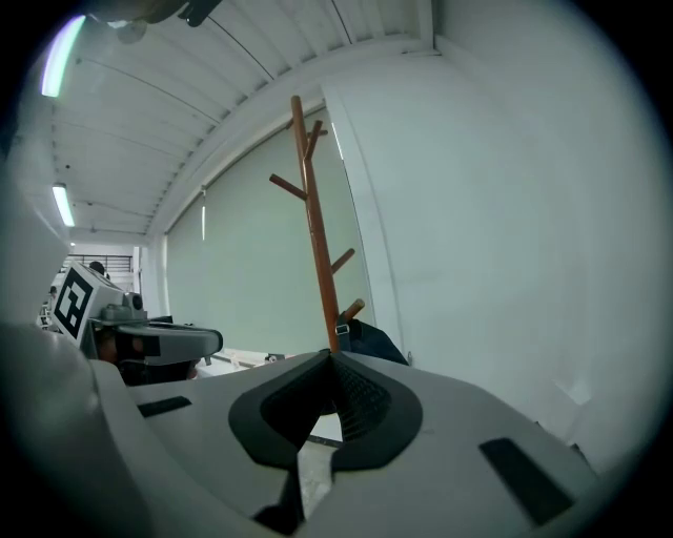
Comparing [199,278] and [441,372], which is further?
[199,278]

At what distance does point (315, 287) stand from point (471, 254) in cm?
81.2

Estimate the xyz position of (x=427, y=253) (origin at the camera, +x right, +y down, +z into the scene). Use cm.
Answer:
(36.0, -6.5, 58.6)

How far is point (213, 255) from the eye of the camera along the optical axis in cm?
132.3

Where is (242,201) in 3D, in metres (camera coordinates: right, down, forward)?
(-0.802, -0.580, 1.158)

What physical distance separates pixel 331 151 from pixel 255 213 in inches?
28.37

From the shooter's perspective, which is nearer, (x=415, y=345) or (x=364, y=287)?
(x=415, y=345)

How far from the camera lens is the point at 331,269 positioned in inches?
12.81

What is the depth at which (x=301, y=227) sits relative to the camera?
0.97m

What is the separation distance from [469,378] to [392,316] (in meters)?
0.48

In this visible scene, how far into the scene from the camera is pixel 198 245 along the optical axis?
1453mm

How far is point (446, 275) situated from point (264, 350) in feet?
4.40

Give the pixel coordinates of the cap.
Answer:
[371, 342]

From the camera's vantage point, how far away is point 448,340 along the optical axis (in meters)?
0.55

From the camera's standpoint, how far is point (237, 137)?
1026mm

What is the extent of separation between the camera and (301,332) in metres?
1.01

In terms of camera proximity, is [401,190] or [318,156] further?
[318,156]

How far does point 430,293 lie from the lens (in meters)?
0.58
